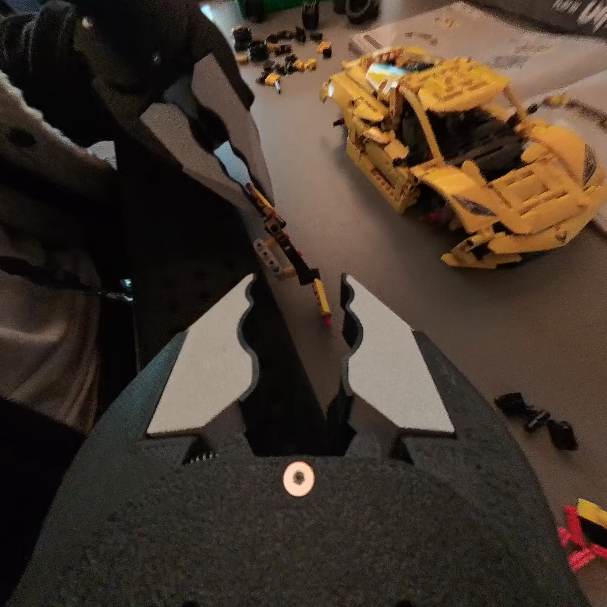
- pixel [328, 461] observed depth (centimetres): 5.2
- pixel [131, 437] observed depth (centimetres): 6.0
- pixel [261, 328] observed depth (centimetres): 17.6
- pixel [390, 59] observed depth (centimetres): 25.2
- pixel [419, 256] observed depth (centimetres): 21.1
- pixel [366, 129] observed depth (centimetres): 22.8
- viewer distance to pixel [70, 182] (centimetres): 22.5
